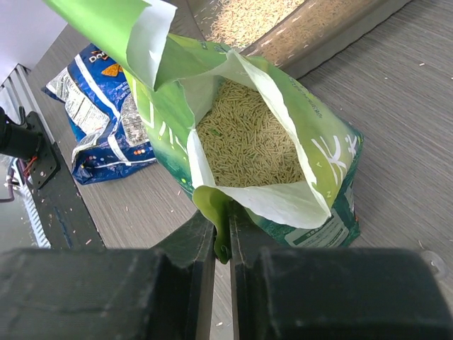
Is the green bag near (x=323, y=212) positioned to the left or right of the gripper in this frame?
right
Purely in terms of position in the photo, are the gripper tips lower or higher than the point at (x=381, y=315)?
Higher
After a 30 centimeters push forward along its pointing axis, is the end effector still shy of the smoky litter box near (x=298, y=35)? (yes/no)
No
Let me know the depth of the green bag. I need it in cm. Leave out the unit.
12.4
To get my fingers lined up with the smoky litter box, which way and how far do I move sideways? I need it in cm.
7.4 right
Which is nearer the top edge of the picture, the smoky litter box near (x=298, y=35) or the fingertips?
The smoky litter box near (x=298, y=35)
